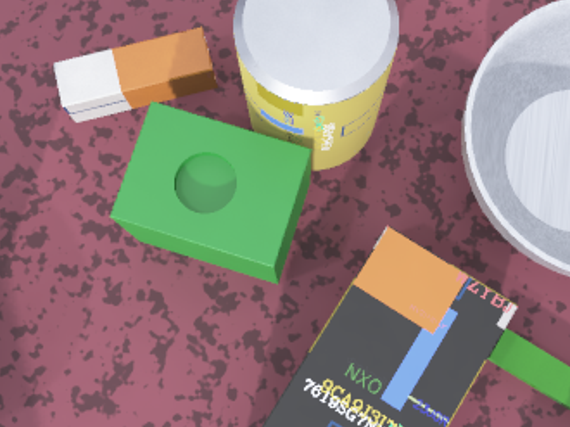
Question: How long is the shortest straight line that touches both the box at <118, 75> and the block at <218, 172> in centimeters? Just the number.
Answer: 2

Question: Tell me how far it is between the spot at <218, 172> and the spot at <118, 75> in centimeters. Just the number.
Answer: 9

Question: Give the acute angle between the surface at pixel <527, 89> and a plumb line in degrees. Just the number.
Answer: 50

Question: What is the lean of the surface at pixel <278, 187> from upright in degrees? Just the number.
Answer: 90

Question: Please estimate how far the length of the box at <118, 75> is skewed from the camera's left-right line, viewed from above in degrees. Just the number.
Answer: 14

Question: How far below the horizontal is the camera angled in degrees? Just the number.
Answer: 80

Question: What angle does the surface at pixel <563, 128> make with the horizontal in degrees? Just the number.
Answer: 0

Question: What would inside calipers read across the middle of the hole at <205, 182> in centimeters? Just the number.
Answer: 3

